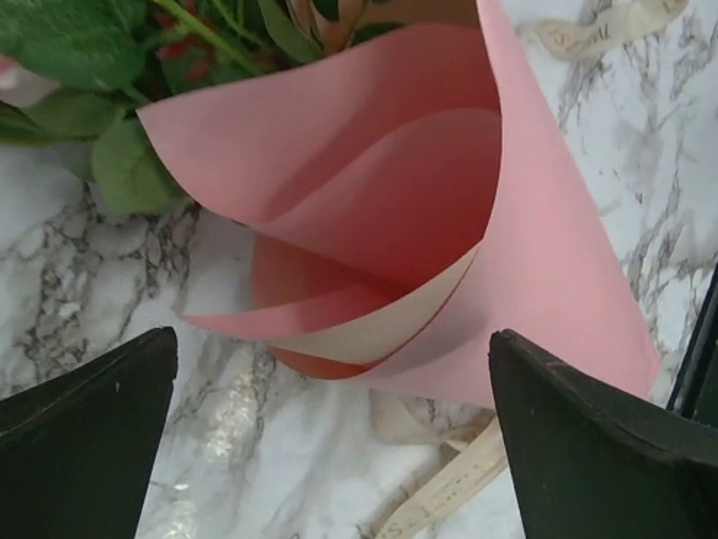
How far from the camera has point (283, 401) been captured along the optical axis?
0.932ft

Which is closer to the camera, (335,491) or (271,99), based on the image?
(271,99)

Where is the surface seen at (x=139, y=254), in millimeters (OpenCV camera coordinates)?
(-97, -7, 249)

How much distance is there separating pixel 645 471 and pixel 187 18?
0.626 feet

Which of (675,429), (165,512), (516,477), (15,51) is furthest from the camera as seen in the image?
(165,512)

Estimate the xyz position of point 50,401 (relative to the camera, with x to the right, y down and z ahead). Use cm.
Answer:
(-5.2, 2.2, 9.5)

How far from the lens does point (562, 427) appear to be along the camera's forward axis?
99 mm

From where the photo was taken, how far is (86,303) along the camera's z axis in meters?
0.24

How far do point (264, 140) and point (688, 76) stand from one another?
1.209ft

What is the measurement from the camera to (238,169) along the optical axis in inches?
8.38

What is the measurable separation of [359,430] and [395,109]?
17.5cm

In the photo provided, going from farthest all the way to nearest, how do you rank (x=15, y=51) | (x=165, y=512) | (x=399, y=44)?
1. (x=165, y=512)
2. (x=399, y=44)
3. (x=15, y=51)

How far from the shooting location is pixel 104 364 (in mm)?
115

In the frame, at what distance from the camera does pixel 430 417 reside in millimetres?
327

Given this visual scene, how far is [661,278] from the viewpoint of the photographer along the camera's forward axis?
42.2 cm

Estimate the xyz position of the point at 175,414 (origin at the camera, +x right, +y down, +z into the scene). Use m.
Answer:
(-0.084, 0.066, 0.259)

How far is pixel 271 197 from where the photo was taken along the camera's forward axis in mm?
218

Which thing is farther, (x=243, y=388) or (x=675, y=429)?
(x=243, y=388)

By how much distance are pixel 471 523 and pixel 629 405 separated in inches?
11.20

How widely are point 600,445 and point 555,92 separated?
0.32 meters

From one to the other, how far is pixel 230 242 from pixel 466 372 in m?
0.13

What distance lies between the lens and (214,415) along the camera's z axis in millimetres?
268

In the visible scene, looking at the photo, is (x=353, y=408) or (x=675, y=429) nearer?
(x=675, y=429)
